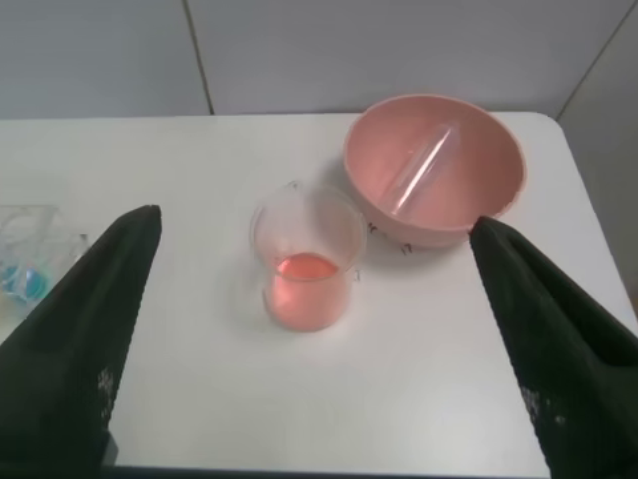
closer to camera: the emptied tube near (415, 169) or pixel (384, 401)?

Pixel (384, 401)

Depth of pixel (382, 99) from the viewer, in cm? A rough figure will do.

~49 cm

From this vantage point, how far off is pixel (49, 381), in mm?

~67 mm

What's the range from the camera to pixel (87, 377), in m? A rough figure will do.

~0.08 m

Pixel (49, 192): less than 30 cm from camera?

No

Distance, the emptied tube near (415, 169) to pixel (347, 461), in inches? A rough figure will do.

~10 in

